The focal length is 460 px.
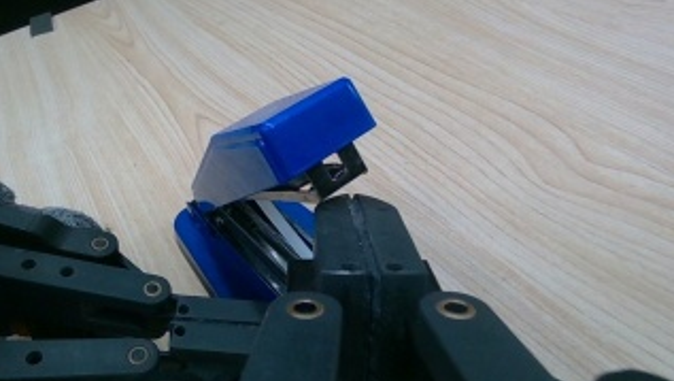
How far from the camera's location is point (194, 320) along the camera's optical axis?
0.407 ft

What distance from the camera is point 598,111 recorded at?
0.238 metres

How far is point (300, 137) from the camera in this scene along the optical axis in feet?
0.284

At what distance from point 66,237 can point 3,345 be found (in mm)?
35

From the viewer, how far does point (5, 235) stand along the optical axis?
0.124 metres

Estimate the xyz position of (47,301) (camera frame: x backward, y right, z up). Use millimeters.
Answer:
(-121, -79, -30)

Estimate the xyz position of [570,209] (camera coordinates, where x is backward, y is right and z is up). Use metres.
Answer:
(-0.195, 0.096, -0.008)

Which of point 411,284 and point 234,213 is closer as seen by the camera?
point 411,284

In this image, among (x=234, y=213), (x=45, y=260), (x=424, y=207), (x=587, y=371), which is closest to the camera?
(x=45, y=260)

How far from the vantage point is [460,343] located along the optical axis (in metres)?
0.062

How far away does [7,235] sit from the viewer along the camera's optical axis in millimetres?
124

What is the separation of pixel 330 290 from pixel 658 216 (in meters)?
0.168

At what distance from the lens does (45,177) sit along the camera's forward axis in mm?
257

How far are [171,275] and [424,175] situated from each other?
0.123 m

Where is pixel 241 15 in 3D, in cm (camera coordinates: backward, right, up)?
(-38.2, -7.9, 14.4)

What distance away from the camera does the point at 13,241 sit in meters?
0.125

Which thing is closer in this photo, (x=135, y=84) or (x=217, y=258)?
(x=217, y=258)

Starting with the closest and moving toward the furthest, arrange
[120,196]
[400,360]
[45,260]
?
[400,360]
[45,260]
[120,196]

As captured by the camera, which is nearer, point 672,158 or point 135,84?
point 672,158

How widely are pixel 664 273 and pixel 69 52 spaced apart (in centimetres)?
42.6

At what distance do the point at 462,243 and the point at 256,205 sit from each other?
84 millimetres

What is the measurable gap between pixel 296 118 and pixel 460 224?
129mm

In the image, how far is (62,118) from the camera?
303 mm
